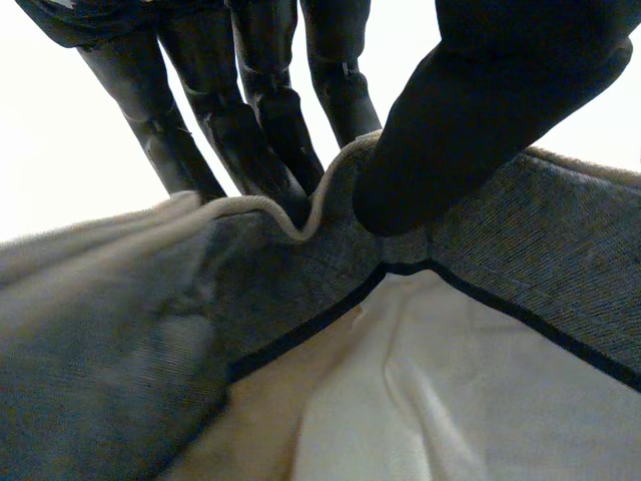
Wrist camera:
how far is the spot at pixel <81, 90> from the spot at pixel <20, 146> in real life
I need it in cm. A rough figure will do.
I'd say 13 centimeters.

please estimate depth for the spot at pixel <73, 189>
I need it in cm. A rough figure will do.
Somewhere near 56 centimeters.

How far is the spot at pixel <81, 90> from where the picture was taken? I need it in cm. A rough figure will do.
I'd say 60 centimeters.

